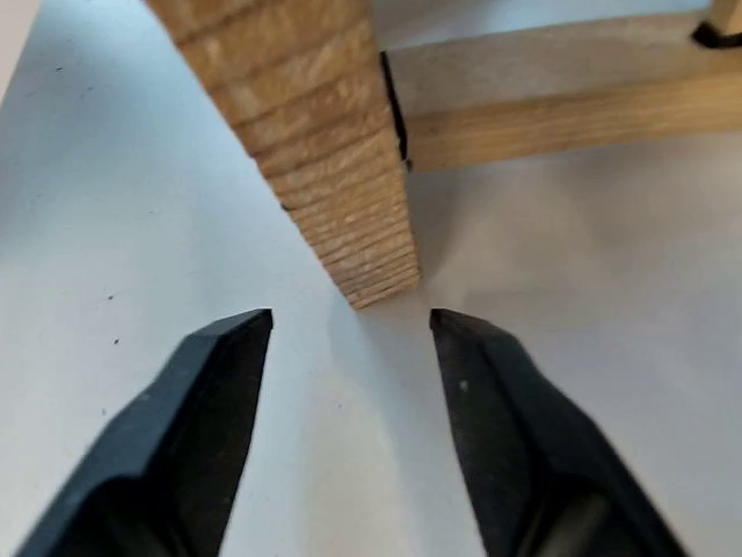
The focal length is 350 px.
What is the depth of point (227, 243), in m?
0.136
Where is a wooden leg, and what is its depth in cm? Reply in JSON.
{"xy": [290, 70], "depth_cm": 4.6}
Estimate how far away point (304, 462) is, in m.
0.098
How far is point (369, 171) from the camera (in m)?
0.067
